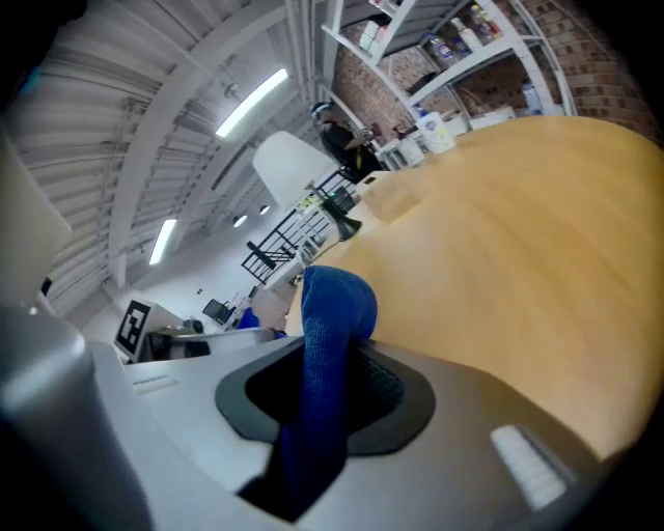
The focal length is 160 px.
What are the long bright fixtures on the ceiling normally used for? They are normally used to light up the room.
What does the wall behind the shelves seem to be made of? It seems to be made of brick.
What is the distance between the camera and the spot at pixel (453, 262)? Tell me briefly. 6.9 in, roughly.
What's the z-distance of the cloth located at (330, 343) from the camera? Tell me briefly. Somewhere near 3.4 in.
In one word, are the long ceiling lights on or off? On
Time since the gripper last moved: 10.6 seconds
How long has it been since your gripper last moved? It has been 10.6 seconds since my gripper last moved.
